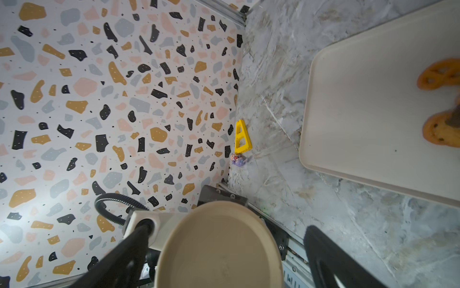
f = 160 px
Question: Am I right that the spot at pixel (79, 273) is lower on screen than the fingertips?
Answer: yes

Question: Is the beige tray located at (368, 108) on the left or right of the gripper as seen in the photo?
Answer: right

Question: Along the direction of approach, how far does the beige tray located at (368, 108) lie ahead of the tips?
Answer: about 23.9 centimetres

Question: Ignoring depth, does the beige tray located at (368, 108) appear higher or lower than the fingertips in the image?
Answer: higher

